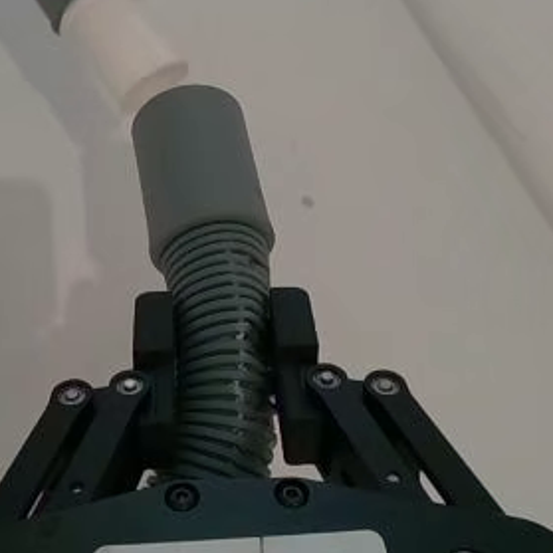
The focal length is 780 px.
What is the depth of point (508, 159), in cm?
44.7
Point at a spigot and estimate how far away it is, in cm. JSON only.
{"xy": [119, 38], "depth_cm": 18.4}
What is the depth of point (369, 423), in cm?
14.1
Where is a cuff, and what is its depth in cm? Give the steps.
Pixel: (193, 167)
Edge pixels: (142, 183), (255, 162)
Size in the image = √((255 − 142)² + (183 − 162)²) = 115 px
Physical size ≈ 2.7 cm
Depth = focal length × physical size ÷ size in the image = 780 × 2.7 ÷ 115 = 18.3 cm
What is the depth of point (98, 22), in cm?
18.4
